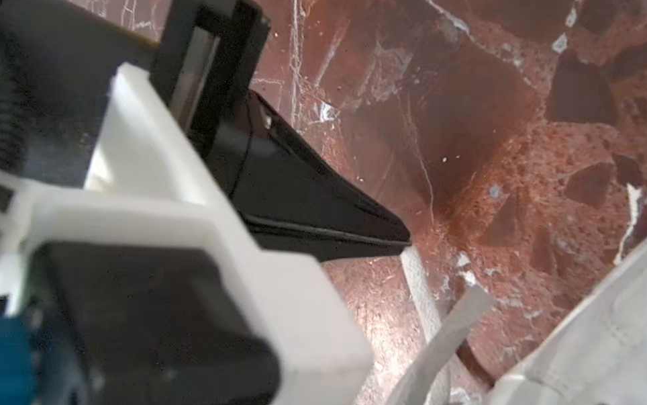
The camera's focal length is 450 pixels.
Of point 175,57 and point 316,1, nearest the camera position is point 175,57.
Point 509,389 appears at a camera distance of 11.2 cm.
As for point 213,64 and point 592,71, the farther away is point 592,71.
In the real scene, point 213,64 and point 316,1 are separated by 16.2 cm, point to point.
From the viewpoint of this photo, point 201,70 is 12.2 cm away.
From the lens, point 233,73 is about 13.0 cm away.
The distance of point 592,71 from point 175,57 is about 14.5 cm.
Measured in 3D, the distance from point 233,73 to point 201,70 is 1.1 cm.
